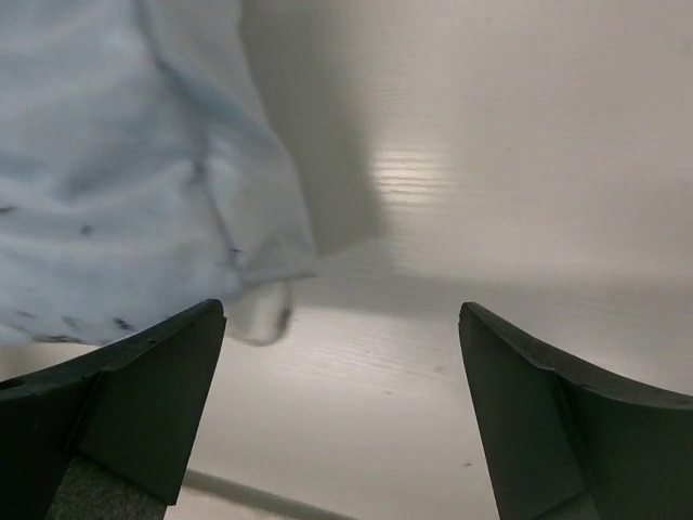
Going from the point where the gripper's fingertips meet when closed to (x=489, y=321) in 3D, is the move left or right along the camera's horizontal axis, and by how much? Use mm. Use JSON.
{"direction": "right", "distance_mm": 44}

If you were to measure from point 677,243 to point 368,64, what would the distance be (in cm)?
18.9

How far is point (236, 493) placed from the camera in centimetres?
31.5

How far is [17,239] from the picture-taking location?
0.152 m

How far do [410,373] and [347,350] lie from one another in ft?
0.141

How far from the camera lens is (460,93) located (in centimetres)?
23.3

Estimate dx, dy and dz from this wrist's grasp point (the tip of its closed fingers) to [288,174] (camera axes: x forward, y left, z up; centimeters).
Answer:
(4.4, 2.5, 5.6)

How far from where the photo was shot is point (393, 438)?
10.57 inches

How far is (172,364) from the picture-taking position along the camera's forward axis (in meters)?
0.110

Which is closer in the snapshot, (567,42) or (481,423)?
(481,423)

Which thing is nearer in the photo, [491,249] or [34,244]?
[34,244]

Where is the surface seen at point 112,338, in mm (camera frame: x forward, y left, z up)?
(165, 96, -32)

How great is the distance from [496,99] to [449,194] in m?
0.056

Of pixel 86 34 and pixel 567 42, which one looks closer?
pixel 86 34

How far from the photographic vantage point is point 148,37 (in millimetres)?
156

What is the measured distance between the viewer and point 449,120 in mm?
237

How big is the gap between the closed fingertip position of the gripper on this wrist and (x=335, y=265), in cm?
12.1

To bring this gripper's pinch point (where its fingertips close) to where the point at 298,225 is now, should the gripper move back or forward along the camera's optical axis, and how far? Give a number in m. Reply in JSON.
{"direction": "forward", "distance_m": 0.046}

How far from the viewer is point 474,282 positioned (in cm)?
24.2

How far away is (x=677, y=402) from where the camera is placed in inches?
2.58

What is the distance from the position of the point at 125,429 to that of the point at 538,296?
0.206 m

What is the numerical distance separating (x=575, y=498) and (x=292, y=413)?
0.243 m

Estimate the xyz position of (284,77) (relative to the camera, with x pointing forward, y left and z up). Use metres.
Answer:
(0.266, 0.045, 0.113)

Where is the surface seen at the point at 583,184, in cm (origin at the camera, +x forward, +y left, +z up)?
(21.8, -11.7, 3.7)
